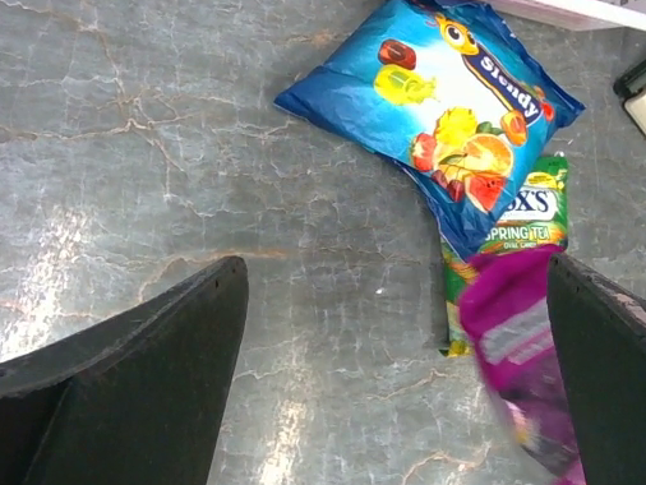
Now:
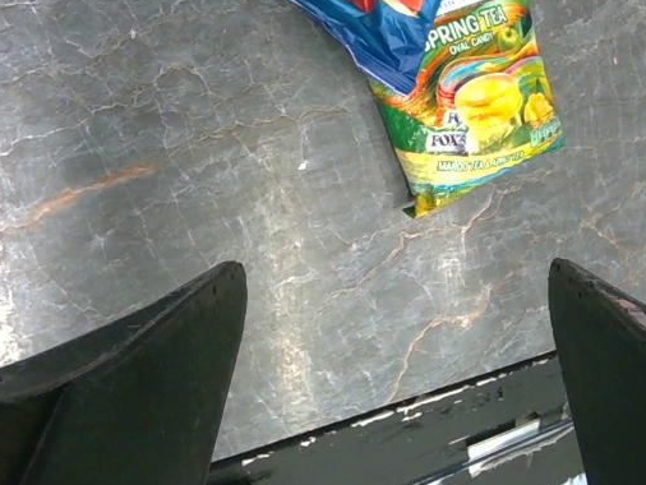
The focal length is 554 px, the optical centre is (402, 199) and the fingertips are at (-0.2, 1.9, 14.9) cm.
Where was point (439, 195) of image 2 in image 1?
[469, 345]
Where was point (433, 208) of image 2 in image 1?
[462, 354]
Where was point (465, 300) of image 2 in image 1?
[466, 447]
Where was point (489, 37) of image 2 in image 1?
[534, 246]
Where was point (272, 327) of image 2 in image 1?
[317, 402]
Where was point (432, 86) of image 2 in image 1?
[485, 265]
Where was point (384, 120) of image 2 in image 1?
[445, 279]
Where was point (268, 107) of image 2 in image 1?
[371, 243]
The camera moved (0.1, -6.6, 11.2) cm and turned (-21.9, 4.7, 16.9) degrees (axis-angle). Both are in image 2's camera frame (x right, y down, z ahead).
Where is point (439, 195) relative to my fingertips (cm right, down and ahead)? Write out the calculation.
Same point in image 1: (469, 345)
Lens distortion: small
With the camera's turn undone = (469, 345) rotated by (21.9, -4.7, -16.9) degrees = (430, 114)
Disparity in y = 114 − 195 = -81 px
Pixels from centre = 114 − 199 = -85 px
Depth = (focal length × move down − pixels from centre × move ahead) / disparity = (554 × (-6.6) − (-85) × 11.2) / (-81) = (-3656.4 − (-952)) / (-81) = -2704.4 / (-81) = 33.4 cm
Right of the camera = (x − centre x) × depth / focal length = (439 − 402) × 33.4 / 554 = 2.2 cm
Down from the camera = (y − centre y) × depth / focal length = (195 − 199) × 33.4 / 554 = -0.2 cm
Offset = (right, down, depth) − fingertips = (2.2, -0.2, 33.4) − (-0.2, 1.9, 14.9) = (2.4, -2.1, 18.5) cm
If I closed now, would that point be between the fingertips? no
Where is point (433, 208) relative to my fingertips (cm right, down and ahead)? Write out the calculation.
Same point in image 1: (462, 354)
Lens distortion: small
With the camera's turn undone = (462, 354) rotated by (21.9, -4.7, -16.9) degrees = (426, 124)
Disparity in y = 124 − 208 = -84 px
Pixels from centre = 124 − 199 = -75 px
Depth = (focal length × move down − pixels from centre × move ahead) / disparity = (554 × (-6.6) − (-75) × 11.2) / (-84) = (-3656.4 − (-840)) / (-84) = -2816.4 / (-84) = 33.5 cm
Right of the camera = (x − centre x) × depth / focal length = (433 − 402) × 33.5 / 554 = 1.9 cm
Down from the camera = (y − centre y) × depth / focal length = (208 − 199) × 33.5 / 554 = 0.5 cm
Offset = (right, down, depth) − fingertips = (1.9, 0.5, 33.5) − (-0.2, 1.9, 14.9) = (2.1, -1.4, 18.6) cm
If I closed now, would that point be between the fingertips? no
